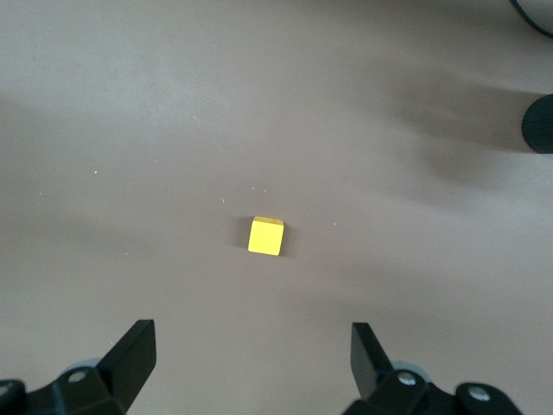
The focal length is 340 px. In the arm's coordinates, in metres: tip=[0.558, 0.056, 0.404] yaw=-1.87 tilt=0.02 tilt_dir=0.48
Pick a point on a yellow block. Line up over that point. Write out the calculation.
Yellow block: pixel (268, 231)
Going straight down, the gripper lands at: (272, 222)
Offset right in the image ≈ -0.007 m
Offset up in the image ≈ -0.013 m
Image right, in the arm's axes = (cos(yaw), sin(yaw)) = (cos(-1.87), sin(-1.87)) = (-0.295, -0.956)
Image up, in the arm's axes = (-sin(yaw), cos(yaw)) = (0.956, -0.295)
Move = offset right · image right + offset up · image up = -0.007 · (-0.295, -0.956) + (-0.013) · (0.956, -0.295) = (-0.010, 0.011) m
New position = tip + move = (0.558, 0.056) + (-0.010, 0.011) = (0.548, 0.067) m
Distance to move = √((-0.010)² + 0.011²) = 0.015 m
Lined up to begin with (within 0.02 m)? 0.015 < 0.02, so yes
